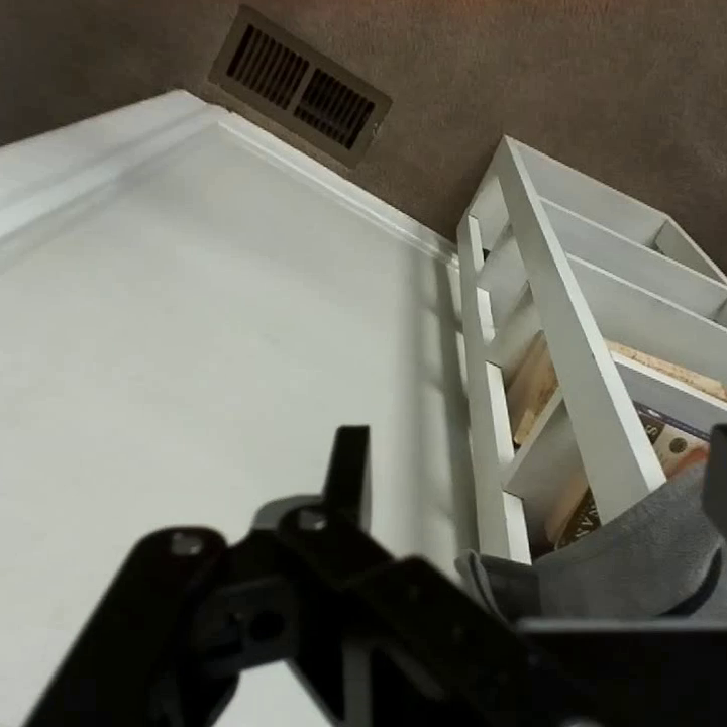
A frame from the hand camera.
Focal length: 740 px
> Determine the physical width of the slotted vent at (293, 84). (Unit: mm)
Somewhere near 133 mm.
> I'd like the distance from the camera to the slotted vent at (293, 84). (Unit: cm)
Close to 125.6 cm.
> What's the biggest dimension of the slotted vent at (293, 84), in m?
0.286 m, roughly.
